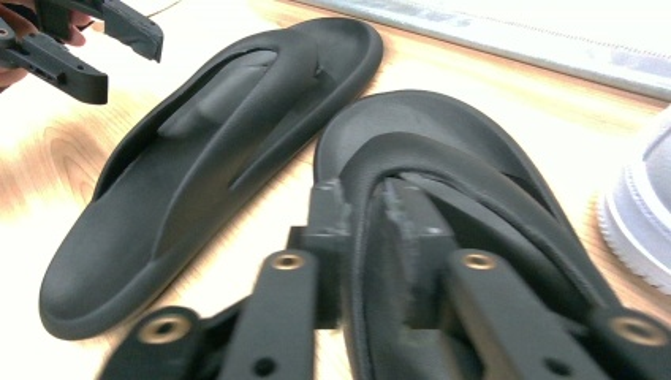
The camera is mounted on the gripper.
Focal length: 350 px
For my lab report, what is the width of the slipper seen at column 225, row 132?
About 8.6 cm.

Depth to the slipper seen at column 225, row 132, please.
About 18.7 cm.

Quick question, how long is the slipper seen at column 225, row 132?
About 28.0 cm.

